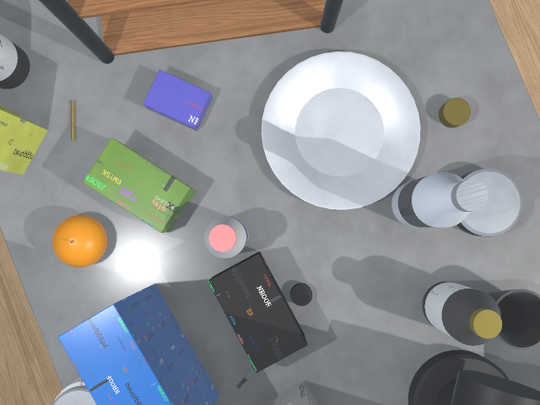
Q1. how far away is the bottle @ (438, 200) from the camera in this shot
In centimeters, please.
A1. 63.1 centimetres

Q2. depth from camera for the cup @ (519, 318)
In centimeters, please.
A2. 78.6 centimetres

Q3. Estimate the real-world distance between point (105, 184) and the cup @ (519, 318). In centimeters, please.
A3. 54.1 centimetres

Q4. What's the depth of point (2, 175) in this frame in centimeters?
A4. 80.8 centimetres

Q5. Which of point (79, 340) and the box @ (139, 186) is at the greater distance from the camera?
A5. the box @ (139, 186)

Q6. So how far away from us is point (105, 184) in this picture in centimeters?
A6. 74.0 centimetres

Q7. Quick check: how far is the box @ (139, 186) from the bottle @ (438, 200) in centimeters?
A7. 34.5 centimetres

